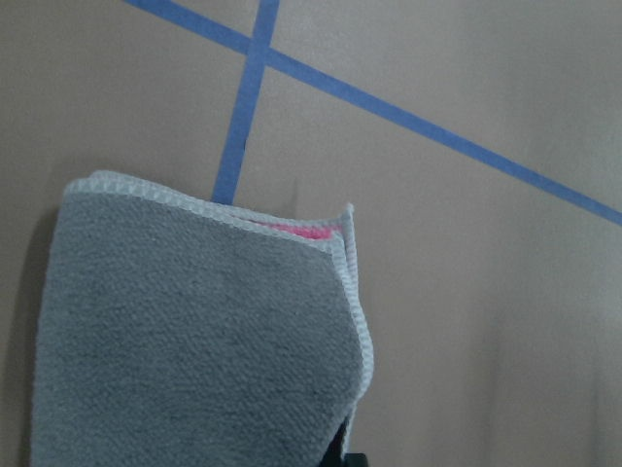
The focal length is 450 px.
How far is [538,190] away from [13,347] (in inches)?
12.29

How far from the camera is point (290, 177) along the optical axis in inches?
8.89

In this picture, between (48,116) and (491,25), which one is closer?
(48,116)

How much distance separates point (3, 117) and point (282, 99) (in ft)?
0.40

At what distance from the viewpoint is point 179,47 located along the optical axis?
209 mm

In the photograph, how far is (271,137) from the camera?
0.22 meters

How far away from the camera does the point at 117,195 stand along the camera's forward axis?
17.8 cm

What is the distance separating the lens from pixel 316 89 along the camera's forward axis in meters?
0.24

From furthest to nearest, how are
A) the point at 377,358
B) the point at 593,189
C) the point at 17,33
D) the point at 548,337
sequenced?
the point at 593,189, the point at 548,337, the point at 377,358, the point at 17,33

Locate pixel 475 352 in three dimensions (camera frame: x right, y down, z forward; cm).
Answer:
(9.8, 6.9, 26.7)

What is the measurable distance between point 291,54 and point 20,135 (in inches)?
5.16

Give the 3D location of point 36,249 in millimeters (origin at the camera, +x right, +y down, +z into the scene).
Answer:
(-106, 5, 173)

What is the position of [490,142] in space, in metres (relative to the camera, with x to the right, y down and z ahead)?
(0.117, -0.061, 0.295)

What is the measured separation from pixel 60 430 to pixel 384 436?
5.94 inches

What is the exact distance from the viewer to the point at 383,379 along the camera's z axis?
237 mm

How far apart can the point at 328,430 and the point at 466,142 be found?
0.20m

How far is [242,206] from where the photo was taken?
0.21 m

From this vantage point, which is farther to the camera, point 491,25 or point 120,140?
point 491,25

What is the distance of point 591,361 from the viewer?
31.4cm

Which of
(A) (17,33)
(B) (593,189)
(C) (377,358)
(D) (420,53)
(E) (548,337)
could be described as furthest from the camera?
(B) (593,189)

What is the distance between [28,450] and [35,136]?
11.9 cm

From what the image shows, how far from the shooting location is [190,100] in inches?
8.19

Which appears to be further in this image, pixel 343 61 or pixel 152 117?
pixel 343 61
